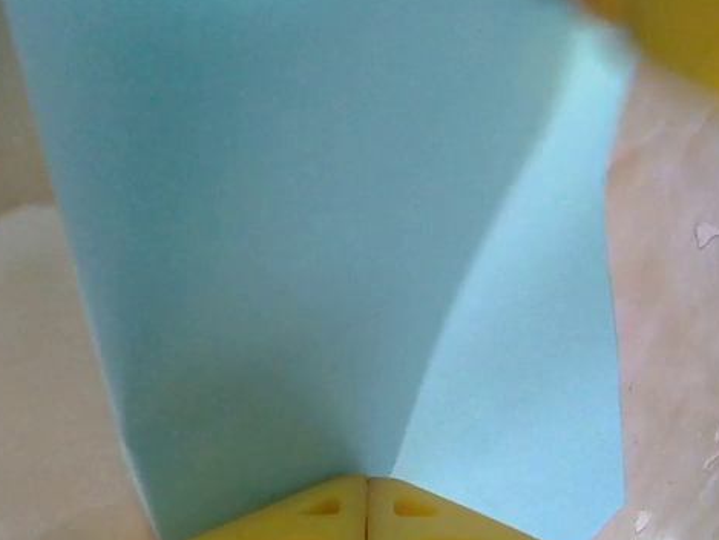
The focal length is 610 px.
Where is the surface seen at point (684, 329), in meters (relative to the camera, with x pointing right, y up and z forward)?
(0.083, -0.015, 0.153)

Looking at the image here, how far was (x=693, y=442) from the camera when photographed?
0.171 metres

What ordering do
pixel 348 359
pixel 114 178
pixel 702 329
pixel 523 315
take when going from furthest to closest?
1. pixel 702 329
2. pixel 523 315
3. pixel 348 359
4. pixel 114 178

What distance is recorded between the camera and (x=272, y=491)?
0.083m

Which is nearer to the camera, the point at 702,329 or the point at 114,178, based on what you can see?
the point at 114,178

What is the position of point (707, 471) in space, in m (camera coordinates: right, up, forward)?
(0.107, -0.062, 0.182)

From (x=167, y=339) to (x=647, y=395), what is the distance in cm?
12.3

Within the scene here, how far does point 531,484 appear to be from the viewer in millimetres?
123

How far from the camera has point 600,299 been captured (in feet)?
0.412

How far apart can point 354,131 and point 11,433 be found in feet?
0.175

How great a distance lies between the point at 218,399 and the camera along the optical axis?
0.247 feet

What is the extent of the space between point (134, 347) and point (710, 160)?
139mm

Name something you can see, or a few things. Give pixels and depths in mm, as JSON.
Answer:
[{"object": "paper", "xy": [310, 190], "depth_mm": 78}]

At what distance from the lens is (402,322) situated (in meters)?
0.092

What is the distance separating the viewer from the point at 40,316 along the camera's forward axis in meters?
0.061

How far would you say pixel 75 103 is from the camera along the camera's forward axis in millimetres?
60

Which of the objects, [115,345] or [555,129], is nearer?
[115,345]

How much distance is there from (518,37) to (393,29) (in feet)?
0.087
